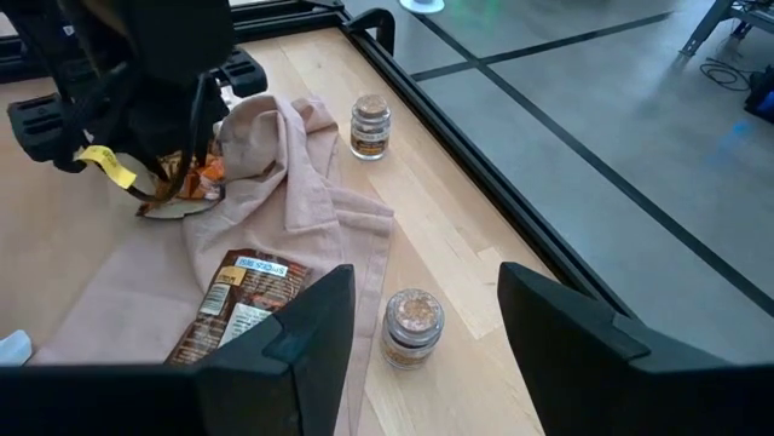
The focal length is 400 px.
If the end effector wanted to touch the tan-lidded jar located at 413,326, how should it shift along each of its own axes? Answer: 0.2 in to the right, 4.0 in down, 4.7 in forward
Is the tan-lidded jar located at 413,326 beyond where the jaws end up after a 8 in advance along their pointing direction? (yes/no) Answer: no
